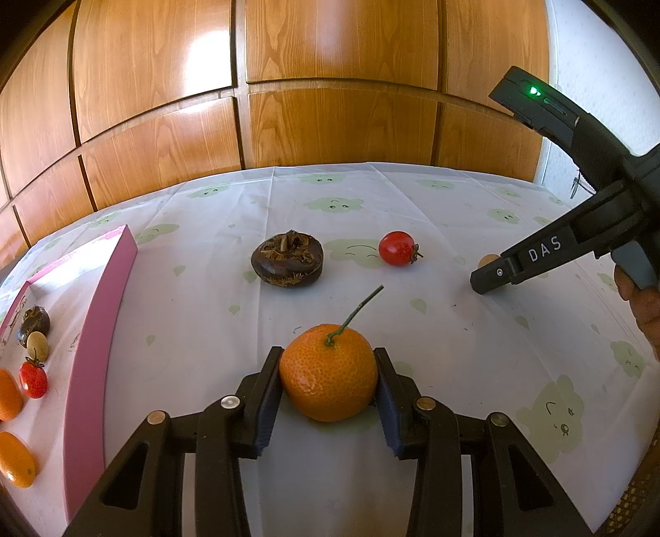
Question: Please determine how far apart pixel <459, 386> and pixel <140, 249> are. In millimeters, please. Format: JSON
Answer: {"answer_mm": 296}

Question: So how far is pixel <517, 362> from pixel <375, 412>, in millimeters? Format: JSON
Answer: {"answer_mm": 96}

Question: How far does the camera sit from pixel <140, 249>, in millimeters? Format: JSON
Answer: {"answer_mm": 208}

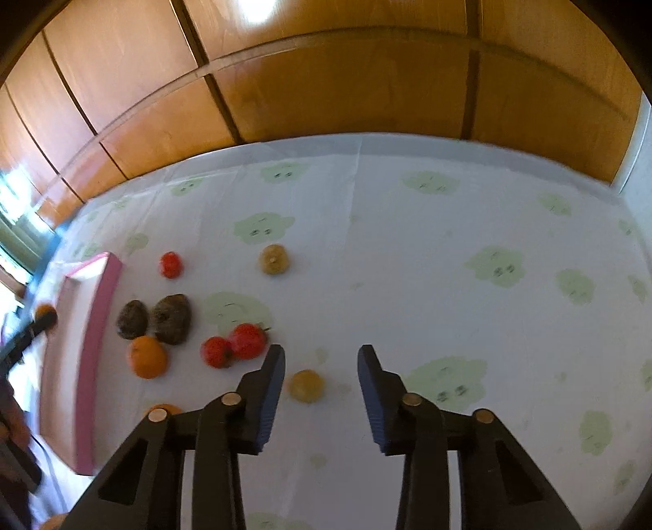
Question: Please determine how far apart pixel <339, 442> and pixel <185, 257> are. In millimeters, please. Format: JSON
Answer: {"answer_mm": 241}

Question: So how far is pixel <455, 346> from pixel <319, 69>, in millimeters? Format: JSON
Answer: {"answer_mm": 368}

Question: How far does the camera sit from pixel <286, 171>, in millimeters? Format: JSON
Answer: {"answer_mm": 295}

